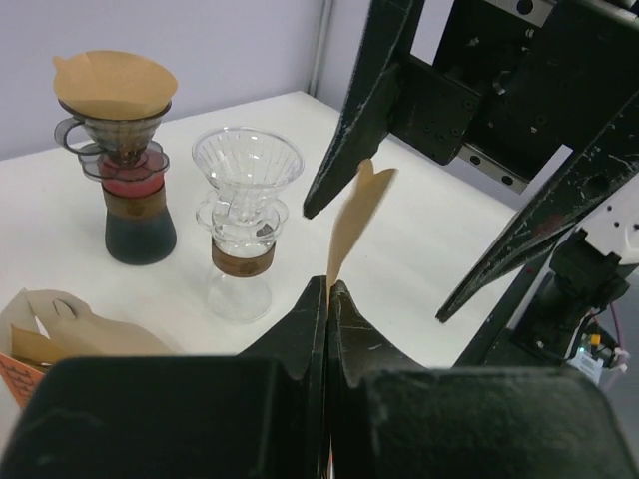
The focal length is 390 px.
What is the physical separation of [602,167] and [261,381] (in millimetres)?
152

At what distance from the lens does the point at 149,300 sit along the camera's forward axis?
0.476 m

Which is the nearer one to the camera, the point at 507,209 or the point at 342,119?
the point at 342,119

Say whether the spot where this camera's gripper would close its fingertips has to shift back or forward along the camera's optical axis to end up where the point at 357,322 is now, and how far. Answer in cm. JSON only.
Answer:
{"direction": "back", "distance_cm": 5.0}

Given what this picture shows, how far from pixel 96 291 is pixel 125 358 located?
0.510m

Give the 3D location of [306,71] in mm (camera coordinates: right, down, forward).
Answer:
(-50, -458, 1055)

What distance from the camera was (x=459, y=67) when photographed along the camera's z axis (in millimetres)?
182

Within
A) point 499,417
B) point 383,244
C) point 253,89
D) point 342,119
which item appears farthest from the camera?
point 253,89

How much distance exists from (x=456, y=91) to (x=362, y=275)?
420mm

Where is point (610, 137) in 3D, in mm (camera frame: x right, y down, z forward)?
(100, -36, 134)

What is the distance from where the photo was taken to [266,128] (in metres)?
0.866

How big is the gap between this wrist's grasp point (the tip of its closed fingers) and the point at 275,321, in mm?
359

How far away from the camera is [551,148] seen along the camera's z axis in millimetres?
177

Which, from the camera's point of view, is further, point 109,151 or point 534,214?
point 109,151

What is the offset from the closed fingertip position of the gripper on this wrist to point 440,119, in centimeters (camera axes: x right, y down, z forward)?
(5.8, -8.0, 4.7)

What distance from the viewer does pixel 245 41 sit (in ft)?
2.797

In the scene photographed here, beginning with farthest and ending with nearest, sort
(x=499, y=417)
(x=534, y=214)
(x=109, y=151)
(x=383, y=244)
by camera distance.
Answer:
1. (x=383, y=244)
2. (x=109, y=151)
3. (x=534, y=214)
4. (x=499, y=417)

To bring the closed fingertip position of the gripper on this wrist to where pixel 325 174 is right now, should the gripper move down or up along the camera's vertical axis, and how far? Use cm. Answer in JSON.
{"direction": "up", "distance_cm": 5.0}

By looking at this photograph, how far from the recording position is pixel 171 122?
0.807m

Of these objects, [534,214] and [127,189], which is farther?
[127,189]

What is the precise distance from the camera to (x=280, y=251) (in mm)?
585

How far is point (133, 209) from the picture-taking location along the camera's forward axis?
1.515 ft

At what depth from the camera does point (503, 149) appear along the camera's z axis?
19.7 cm

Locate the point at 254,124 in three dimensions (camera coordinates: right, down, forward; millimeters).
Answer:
(-158, -259, 872)

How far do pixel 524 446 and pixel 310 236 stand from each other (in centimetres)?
59.8

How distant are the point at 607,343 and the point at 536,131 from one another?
1.813 ft

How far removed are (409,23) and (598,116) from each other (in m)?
0.082
